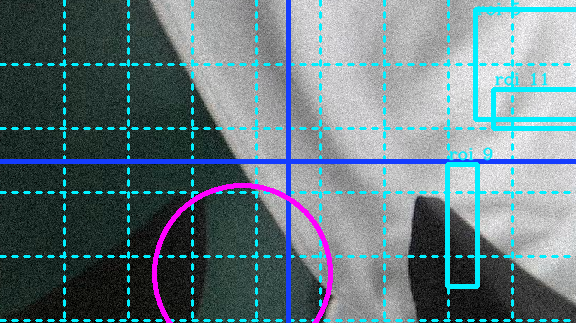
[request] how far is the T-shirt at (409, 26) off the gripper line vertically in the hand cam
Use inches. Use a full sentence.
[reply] To line the gripper up with the T-shirt at (409, 26) in its own frame, it must move 1.2 inches up.
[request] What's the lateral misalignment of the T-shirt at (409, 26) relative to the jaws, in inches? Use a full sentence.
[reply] In the left-right direction, the T-shirt at (409, 26) is displaced from the claw by 1.4 inches right.
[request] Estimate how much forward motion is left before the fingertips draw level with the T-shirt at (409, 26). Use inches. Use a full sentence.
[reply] Only counting the approach direction, the T-shirt at (409, 26) is forward of the fingertip plane by 3.0 inches.
